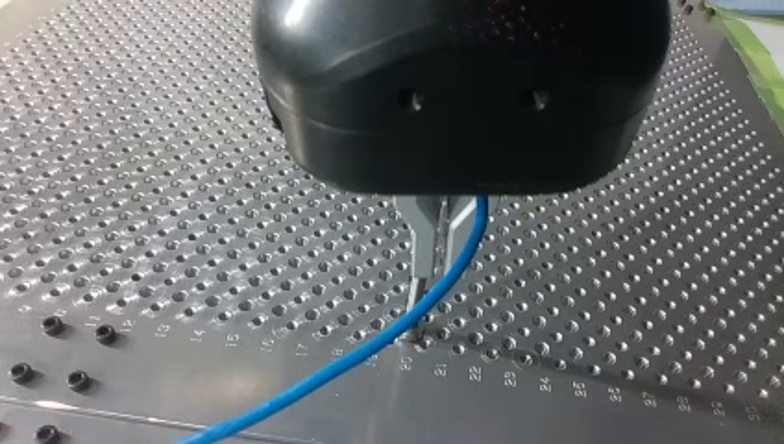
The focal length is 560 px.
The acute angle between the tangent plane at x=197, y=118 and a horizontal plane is 0 deg.
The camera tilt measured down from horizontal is 43 deg.
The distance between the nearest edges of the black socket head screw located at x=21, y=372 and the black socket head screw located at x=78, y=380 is 2 centimetres.
